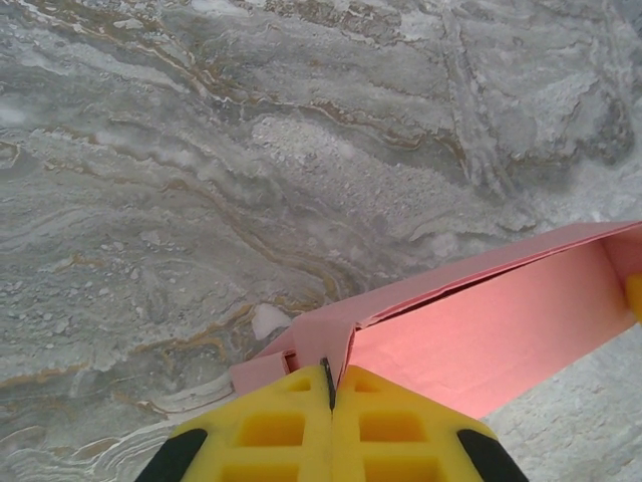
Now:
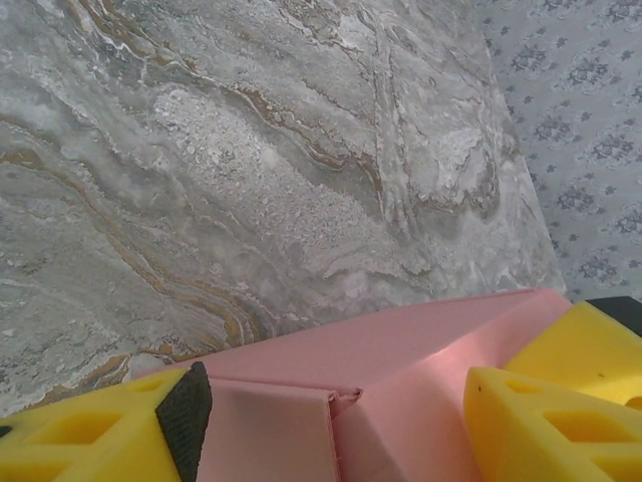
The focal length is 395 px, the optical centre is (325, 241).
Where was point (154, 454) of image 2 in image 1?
on the gripper
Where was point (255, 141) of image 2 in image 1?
[332, 140]
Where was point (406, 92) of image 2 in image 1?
[484, 61]
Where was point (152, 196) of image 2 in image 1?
[258, 195]
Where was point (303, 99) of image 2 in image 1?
[372, 97]
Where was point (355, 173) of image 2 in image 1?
[433, 148]
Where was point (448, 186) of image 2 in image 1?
[552, 139]
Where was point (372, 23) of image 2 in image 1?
[437, 10]
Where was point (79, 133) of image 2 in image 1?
[206, 162]
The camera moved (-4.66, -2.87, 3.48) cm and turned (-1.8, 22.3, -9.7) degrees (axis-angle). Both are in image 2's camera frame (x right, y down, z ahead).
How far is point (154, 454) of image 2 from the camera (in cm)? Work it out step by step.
Match in image 1: it moves with the camera, so can't triangulate
Depth ≈ 6.9 cm
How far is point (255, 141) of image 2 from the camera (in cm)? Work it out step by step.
Match in image 1: (332, 140)
Lens distortion: small
Without the rotation = (332, 140) rotated by (1.8, -22.3, 9.7) degrees = (191, 109)
Parallax in x = 191 - 255 = -64 px
Pixels from centre = 191 - 325 = -134 px
Depth = (focal length * move right - pixels from centre * move ahead) / parallax = (395 * (-4.66) - (-134) * 3.48) / (-64) = (-1840.7 - (-466.32)) / (-64) = -1374.38 / (-64) = 21.5 cm
